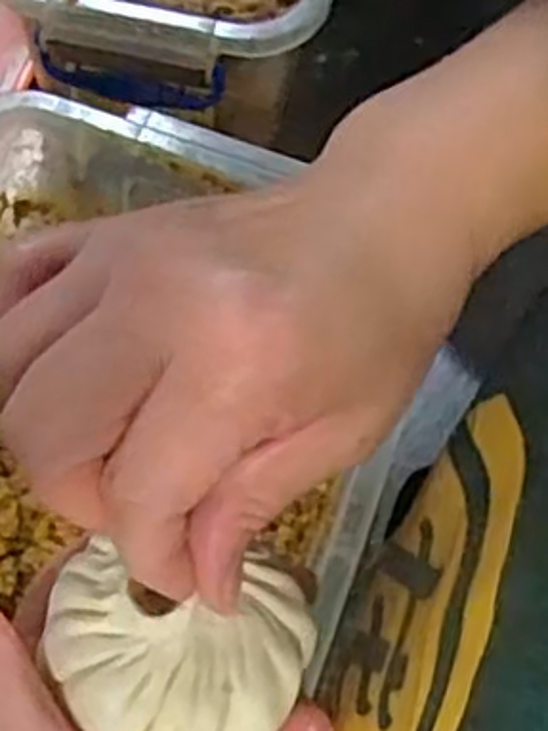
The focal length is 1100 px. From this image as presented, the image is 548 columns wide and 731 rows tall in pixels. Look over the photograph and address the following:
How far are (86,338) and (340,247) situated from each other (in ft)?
0.222

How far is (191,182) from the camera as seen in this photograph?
0.477 m

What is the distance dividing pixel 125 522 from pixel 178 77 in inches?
13.77

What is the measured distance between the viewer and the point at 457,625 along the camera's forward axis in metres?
0.244

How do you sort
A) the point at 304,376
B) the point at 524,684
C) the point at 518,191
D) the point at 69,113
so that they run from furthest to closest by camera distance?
1. the point at 69,113
2. the point at 518,191
3. the point at 304,376
4. the point at 524,684

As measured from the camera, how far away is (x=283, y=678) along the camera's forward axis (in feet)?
0.916

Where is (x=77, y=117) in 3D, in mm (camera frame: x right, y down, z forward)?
(-87, -110, 472)

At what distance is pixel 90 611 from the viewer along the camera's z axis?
0.275 metres

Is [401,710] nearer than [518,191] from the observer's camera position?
Yes

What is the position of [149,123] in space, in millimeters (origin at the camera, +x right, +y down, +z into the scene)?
(-55, -109, 482)

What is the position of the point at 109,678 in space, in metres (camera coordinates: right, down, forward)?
(-0.040, 0.075, 0.268)

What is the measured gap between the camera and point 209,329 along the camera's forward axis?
9.29 inches

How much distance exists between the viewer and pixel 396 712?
0.825ft

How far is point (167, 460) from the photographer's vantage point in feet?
0.794

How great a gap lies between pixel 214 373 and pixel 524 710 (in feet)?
0.288

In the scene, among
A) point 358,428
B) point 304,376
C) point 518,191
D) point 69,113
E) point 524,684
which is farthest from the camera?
point 69,113

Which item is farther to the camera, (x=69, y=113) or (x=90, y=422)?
(x=69, y=113)

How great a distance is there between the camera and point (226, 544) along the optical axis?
0.879 feet

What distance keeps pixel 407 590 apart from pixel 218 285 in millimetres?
89

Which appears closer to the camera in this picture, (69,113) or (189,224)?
(189,224)

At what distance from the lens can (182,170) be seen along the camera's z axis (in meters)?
0.474

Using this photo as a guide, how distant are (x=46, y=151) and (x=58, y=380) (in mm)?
277

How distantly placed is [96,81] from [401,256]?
0.336 metres
